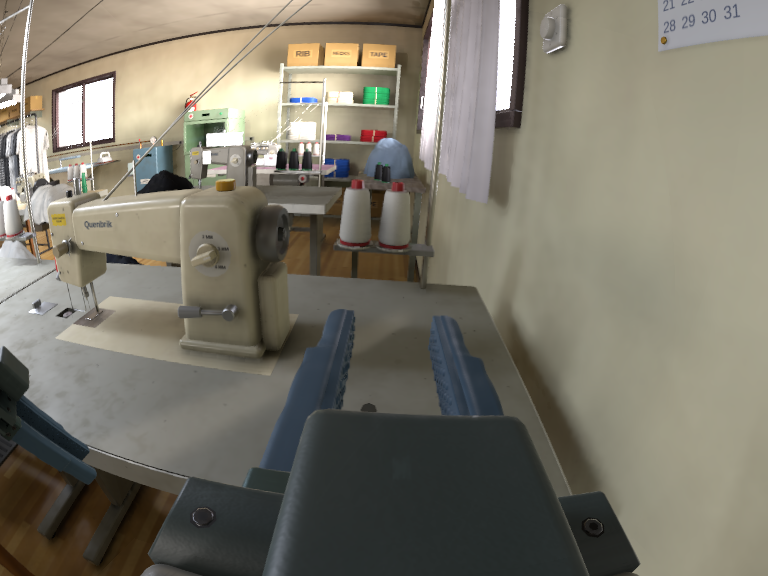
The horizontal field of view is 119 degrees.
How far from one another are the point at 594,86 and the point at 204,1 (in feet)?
12.836

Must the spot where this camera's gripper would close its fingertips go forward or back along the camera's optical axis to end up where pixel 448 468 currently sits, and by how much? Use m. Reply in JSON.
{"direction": "back", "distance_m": 0.129}

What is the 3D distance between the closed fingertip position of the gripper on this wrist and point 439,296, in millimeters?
591

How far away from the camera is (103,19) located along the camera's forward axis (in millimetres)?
2330

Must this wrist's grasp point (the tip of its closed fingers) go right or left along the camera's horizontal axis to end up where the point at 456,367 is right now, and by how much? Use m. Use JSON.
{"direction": "right", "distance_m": 0.021}

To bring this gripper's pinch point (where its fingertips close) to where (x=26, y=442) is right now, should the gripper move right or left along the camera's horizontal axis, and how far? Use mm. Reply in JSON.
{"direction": "left", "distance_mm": 305}

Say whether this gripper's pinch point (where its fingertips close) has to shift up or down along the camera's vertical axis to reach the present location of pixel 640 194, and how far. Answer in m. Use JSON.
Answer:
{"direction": "up", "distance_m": 0.126}

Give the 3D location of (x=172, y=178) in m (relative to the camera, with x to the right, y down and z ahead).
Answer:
(-1.155, -0.598, 1.736)

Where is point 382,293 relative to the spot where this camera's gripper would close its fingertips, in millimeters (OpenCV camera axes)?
(-7, -8, 576)

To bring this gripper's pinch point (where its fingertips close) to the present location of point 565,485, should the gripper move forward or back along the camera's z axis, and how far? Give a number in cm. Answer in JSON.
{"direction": "forward", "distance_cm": 15.3}

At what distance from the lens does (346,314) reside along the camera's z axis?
0.159 meters

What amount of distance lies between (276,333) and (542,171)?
54.8 cm

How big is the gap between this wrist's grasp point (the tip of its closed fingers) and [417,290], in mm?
606

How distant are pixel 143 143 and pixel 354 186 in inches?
203.96

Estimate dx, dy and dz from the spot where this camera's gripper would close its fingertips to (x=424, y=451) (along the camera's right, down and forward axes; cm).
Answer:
(0.1, 0.1, -12.6)

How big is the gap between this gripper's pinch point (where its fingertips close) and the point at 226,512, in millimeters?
123

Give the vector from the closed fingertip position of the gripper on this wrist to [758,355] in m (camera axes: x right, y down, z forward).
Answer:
(0.282, 0.033, 0.008)

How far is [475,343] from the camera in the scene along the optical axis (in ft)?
1.923

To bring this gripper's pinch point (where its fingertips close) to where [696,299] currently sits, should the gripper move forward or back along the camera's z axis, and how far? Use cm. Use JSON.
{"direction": "forward", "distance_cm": 8.8}

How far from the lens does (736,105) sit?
18.4 cm
